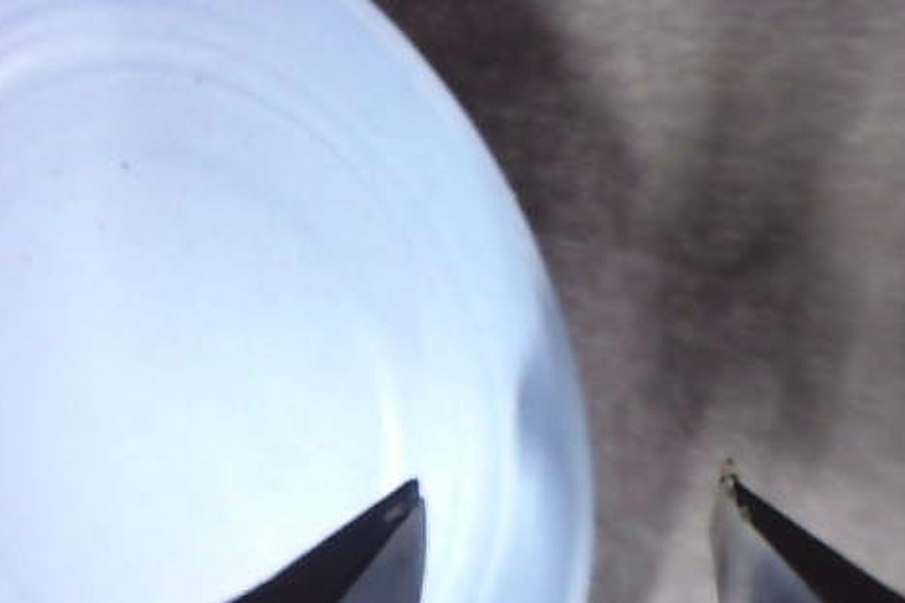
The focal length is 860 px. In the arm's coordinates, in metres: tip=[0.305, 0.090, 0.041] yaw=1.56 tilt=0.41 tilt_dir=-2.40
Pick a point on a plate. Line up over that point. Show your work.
Plate: pixel (250, 298)
Going straight down, the gripper lands at: (599, 518)
Offset right in the image ≈ -0.072 m
Offset up in the image ≈ 0.032 m
Image right, in the arm's axes = (cos(yaw), sin(yaw)) = (cos(1.56), sin(1.56)) = (0.011, 1.000)
Image up, in the arm's axes = (-sin(yaw), cos(yaw)) = (-1.000, 0.011)
Move = offset right × image right + offset up × image up = -0.072 × (0.011, 1.000) + 0.032 × (-1.000, 0.011) = (-0.033, -0.072) m
Goal = tip + move = (0.305, 0.090) + (-0.033, -0.072) = (0.272, 0.018) m
Length of the move = √((-0.033)² + (-0.072)²) = 0.079 m
Lined up before moving (within 0.02 m)? 0.079 ≥ 0.02, so no
